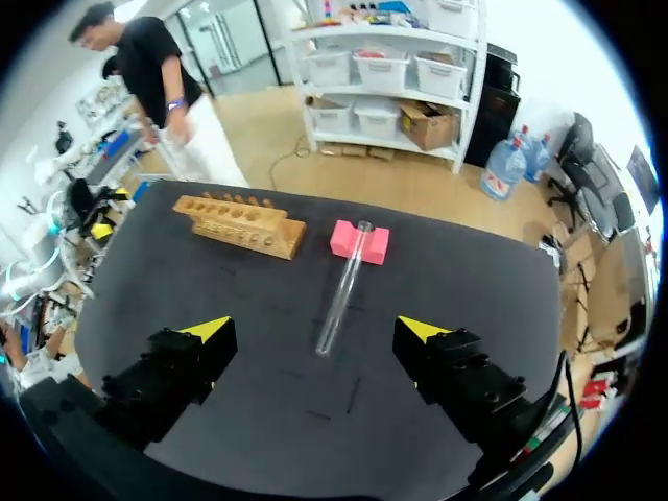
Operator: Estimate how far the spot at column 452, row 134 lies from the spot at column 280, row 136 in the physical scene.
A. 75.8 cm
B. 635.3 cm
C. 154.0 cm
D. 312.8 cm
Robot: C
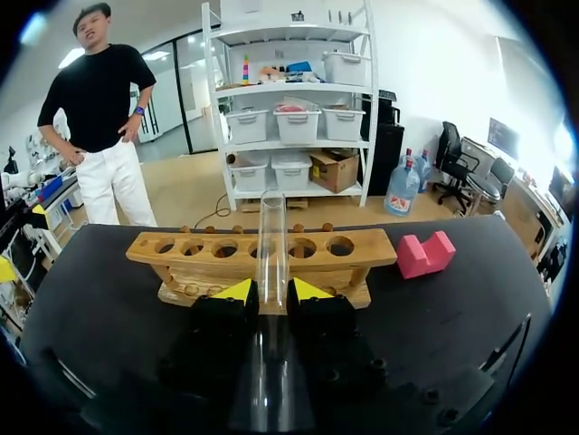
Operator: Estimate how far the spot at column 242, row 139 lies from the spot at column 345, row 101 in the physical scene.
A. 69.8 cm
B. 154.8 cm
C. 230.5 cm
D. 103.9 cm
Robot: D
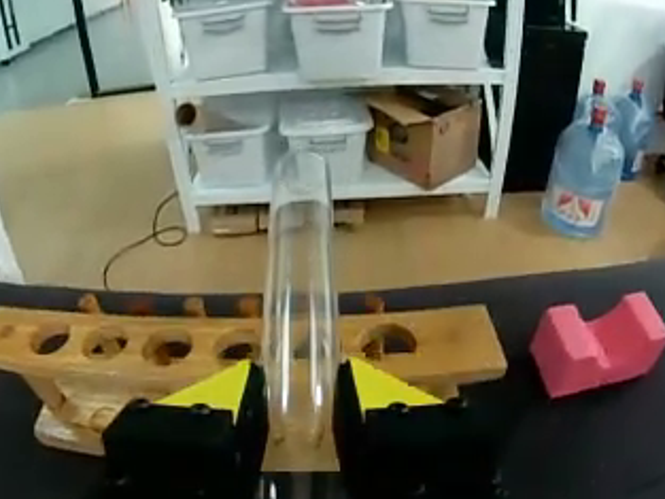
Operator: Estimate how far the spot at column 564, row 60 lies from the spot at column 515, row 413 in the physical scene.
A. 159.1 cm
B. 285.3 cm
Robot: A
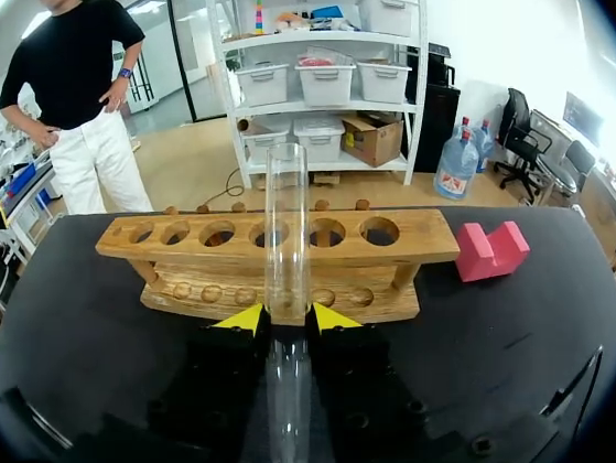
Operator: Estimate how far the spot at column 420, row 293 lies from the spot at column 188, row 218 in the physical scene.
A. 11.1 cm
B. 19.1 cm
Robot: B
